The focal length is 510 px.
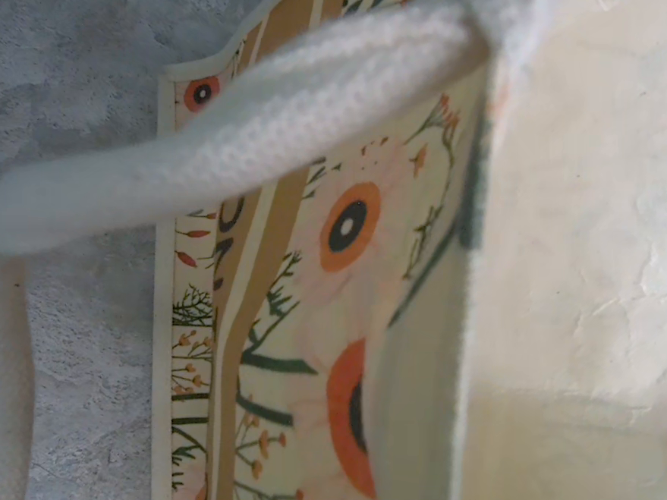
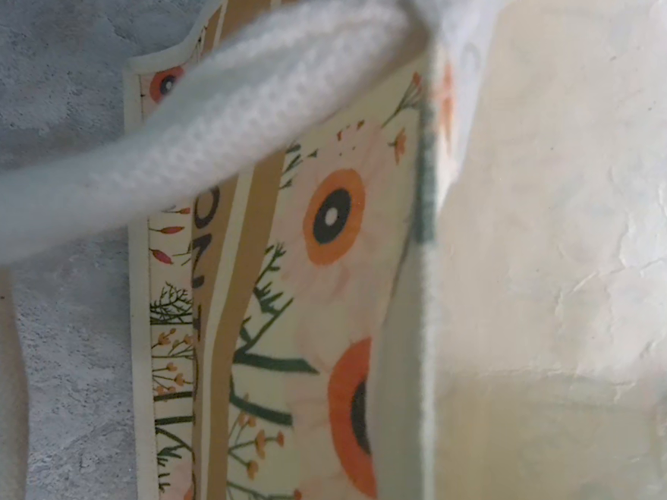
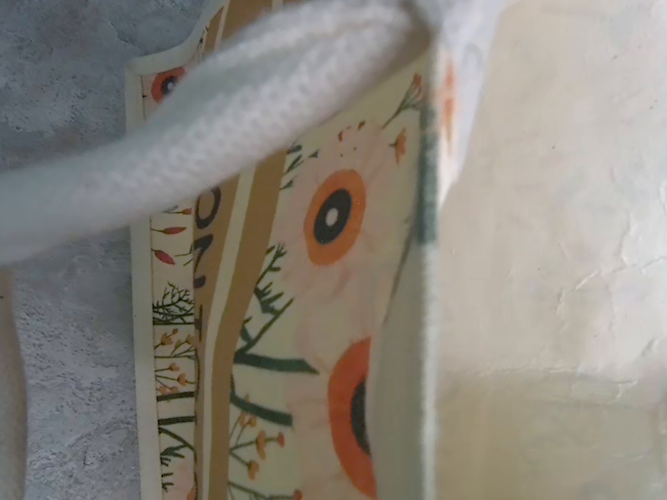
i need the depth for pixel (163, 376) ~31.8 cm.
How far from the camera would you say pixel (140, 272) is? ~32.6 cm.
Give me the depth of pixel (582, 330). ~20.6 cm.
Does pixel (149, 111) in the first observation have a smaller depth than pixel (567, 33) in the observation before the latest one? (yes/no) No.
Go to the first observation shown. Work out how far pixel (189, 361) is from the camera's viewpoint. ~32.1 cm.
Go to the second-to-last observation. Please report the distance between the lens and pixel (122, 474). ~30.0 cm.
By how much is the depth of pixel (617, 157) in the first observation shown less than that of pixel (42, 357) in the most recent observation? 11.4 cm.
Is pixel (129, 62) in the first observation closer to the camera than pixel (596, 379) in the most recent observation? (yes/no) No.
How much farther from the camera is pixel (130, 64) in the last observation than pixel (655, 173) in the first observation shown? 17.4 cm.
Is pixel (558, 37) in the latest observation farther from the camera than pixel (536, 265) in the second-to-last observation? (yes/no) No.
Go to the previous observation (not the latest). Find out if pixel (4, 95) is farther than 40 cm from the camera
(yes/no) No.
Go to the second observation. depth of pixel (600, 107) ~19.0 cm.
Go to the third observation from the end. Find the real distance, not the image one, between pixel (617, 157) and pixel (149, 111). ~28.5 cm.
